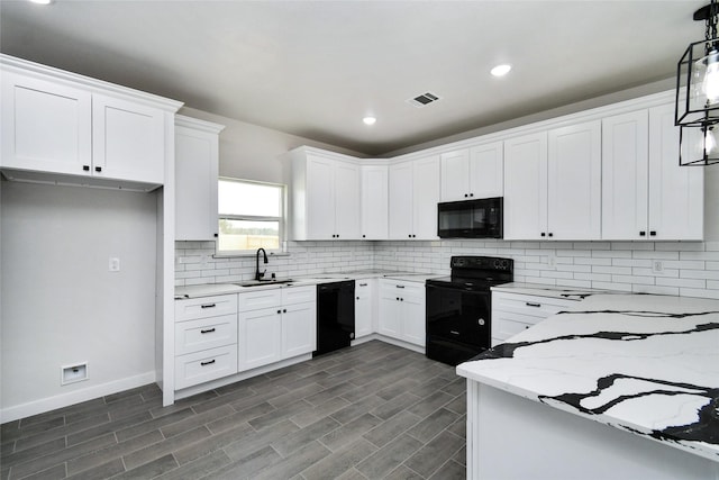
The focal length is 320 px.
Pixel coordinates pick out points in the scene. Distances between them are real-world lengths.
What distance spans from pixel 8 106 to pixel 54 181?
650 mm

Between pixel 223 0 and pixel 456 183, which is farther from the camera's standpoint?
pixel 456 183

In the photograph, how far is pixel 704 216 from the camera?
2623 mm

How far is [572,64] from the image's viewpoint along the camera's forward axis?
258 centimetres

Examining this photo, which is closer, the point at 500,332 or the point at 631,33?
the point at 631,33

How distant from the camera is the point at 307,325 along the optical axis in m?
3.75

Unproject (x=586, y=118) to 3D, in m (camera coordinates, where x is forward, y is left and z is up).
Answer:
(2.94, -2.08, 1.11)

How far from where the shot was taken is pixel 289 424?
2.47 metres

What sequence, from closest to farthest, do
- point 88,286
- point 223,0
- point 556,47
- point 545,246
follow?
point 223,0, point 556,47, point 88,286, point 545,246

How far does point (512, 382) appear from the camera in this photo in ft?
3.47

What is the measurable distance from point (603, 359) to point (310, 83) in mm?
2874

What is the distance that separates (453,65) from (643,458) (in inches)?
104

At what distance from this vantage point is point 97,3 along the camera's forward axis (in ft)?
6.35

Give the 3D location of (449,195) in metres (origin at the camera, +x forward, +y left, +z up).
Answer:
(3.96, -1.11, 0.55)

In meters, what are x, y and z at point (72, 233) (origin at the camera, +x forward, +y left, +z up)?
(2.78, 2.47, 0.06)

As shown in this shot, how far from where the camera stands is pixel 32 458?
2082 mm

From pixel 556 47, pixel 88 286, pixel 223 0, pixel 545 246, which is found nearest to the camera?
pixel 223 0

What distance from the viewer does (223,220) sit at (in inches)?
148

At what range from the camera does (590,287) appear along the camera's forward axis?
10.4 feet

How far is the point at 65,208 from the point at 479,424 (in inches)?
136

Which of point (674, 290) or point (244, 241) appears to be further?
point (244, 241)

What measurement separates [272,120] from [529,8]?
2.81 m

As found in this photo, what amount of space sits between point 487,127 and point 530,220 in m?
1.47
